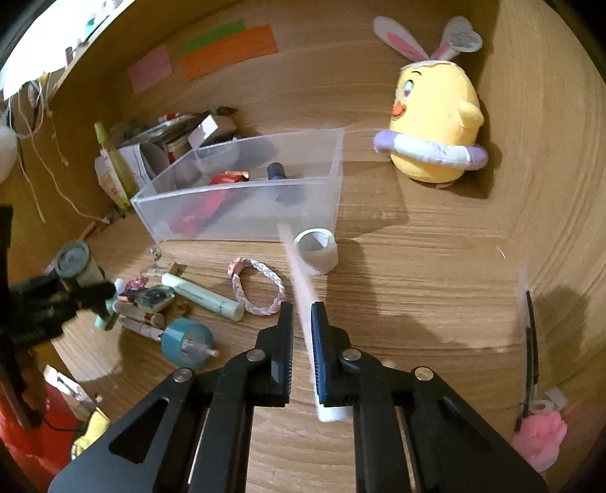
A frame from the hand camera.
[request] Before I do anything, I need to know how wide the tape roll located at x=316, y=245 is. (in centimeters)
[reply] about 3.2 centimeters
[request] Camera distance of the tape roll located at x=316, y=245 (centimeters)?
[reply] about 21.7 centimeters
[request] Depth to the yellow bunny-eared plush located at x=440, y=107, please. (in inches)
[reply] about 7.5 inches
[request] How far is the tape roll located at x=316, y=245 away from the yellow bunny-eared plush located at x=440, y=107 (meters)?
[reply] about 0.213 meters
